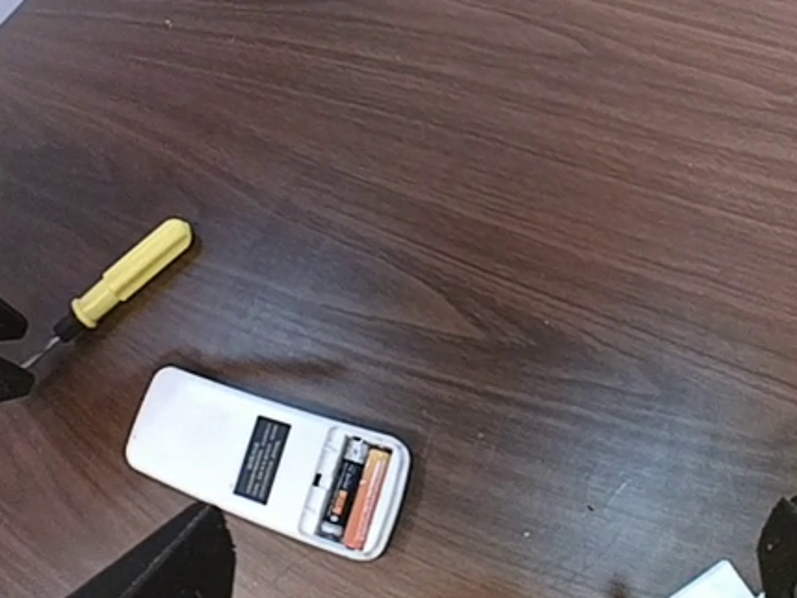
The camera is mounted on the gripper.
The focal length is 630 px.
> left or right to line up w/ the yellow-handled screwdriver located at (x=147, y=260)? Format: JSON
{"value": "left"}
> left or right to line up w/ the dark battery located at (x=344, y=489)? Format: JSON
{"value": "left"}
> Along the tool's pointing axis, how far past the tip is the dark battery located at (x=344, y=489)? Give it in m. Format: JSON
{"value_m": 0.107}
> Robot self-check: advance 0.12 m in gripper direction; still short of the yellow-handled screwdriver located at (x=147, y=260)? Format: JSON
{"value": true}
